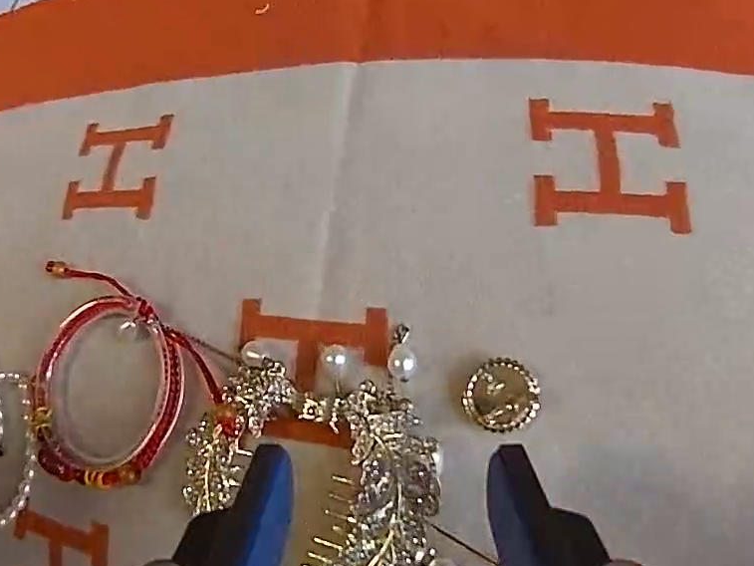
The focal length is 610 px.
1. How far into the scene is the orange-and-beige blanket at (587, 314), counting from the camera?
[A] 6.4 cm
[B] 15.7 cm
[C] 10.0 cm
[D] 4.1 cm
[B]
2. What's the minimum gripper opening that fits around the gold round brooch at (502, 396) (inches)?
0.8 in
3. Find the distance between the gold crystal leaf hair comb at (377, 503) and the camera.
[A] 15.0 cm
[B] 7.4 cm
[A]
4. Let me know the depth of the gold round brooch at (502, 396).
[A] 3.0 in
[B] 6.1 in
[B]
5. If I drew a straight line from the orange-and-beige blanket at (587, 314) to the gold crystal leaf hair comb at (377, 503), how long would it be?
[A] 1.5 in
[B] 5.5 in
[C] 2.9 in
[C]
